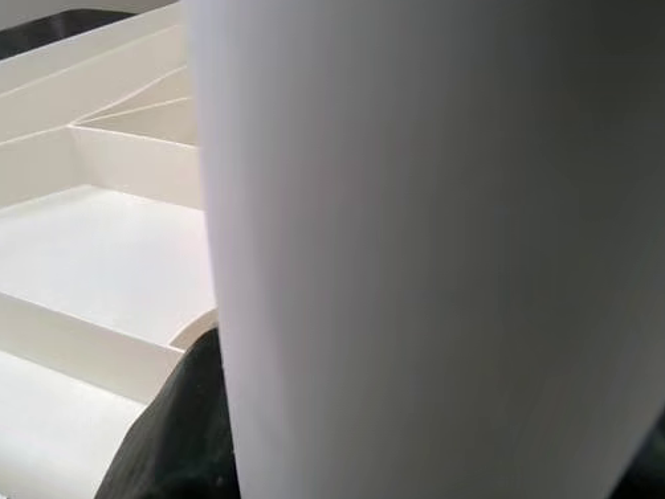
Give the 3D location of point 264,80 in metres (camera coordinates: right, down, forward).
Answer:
(-0.006, -0.016, 0.050)

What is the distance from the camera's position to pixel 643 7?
0.041 m

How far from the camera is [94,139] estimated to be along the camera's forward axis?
0.854ft

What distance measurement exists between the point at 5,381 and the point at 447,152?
17.6cm

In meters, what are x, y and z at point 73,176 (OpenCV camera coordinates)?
(-0.130, -0.037, 0.267)

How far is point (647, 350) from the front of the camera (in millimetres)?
56

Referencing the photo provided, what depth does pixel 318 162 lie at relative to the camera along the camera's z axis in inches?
1.99

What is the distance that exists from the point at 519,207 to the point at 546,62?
0.039 ft

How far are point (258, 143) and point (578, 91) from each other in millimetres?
29

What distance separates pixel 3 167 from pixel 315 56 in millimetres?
254

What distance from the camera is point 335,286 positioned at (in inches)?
2.12

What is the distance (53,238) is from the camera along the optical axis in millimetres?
235

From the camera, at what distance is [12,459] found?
0.141 m

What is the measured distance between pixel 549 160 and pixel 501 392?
2.4cm

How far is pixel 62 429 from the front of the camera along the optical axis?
15.6 cm

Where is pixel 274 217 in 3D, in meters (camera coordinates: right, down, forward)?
(-0.006, -0.003, 0.054)

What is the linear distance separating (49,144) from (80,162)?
0.051ft

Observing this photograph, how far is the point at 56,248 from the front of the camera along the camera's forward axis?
22.9cm
